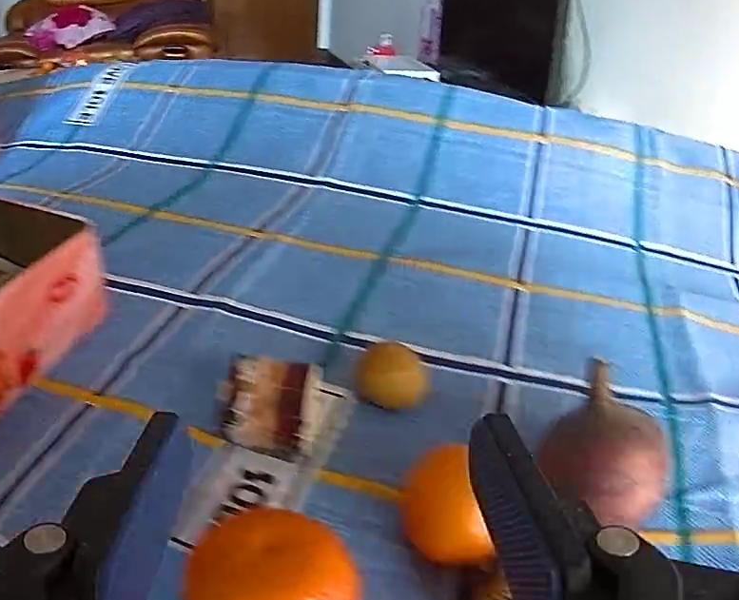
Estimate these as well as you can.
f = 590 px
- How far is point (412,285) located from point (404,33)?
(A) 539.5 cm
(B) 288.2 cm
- (B) 288.2 cm
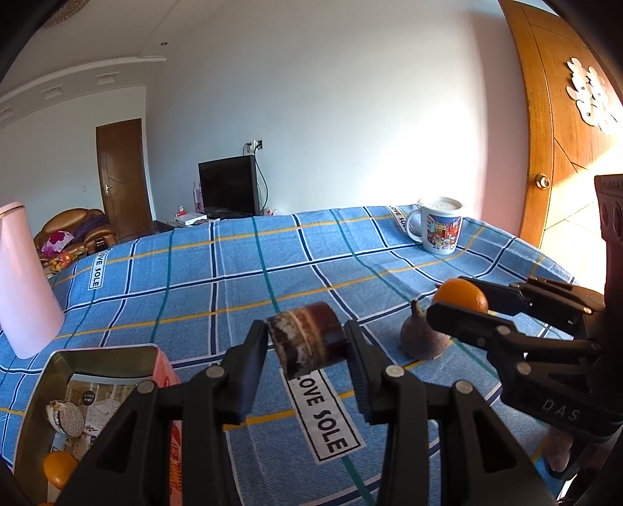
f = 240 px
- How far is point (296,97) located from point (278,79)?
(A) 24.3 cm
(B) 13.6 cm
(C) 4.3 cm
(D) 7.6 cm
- (A) 24.3 cm
